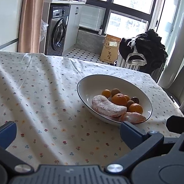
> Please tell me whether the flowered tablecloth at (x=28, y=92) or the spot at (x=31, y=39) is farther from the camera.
The spot at (x=31, y=39) is the more distant one.
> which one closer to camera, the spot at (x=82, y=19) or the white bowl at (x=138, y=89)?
The white bowl at (x=138, y=89) is closest.
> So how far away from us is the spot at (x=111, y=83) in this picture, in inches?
The camera is 18.8 in from the spot at (x=111, y=83).
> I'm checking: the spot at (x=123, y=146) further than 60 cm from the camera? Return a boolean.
false
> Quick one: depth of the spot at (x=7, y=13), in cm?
Around 88.7 cm.
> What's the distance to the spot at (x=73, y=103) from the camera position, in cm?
It's 39.3 cm away.
